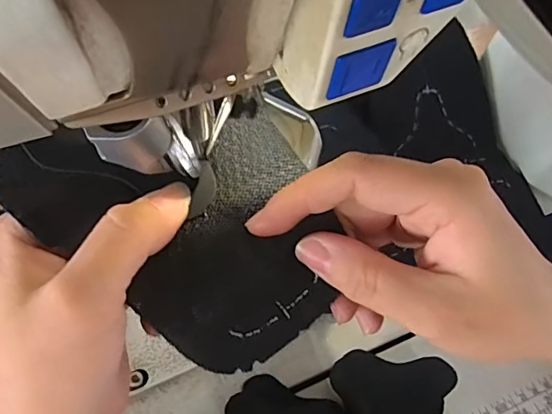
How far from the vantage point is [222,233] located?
18.5 cm

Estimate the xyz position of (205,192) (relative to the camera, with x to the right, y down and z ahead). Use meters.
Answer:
(-0.026, -0.005, 0.187)

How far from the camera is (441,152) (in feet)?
1.273

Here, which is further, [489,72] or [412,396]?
[489,72]

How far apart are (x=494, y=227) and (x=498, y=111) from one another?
26.8 centimetres

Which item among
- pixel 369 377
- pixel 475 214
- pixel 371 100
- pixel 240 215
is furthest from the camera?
pixel 371 100

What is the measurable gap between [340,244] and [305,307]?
0.029 m

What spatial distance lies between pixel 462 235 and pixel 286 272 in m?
0.065

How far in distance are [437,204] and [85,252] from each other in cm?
11.4

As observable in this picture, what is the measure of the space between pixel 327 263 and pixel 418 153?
23.7cm

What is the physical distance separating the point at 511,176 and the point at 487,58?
94 mm

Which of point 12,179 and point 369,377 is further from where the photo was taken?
point 369,377

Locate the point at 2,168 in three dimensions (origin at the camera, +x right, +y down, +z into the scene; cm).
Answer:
(-9.1, -1.2, 17.2)

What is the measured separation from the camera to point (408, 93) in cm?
38.2

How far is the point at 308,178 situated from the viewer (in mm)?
169

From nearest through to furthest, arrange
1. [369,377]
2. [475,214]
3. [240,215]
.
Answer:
[475,214], [240,215], [369,377]

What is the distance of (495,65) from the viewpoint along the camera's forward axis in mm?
384

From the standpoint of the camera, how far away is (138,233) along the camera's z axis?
6.37 inches

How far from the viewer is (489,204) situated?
0.537 feet

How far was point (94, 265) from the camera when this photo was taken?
153 mm

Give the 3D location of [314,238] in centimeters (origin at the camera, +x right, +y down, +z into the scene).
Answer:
(1.5, 1.2, 17.8)

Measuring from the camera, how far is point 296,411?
0.974ft

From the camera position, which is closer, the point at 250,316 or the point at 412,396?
the point at 250,316
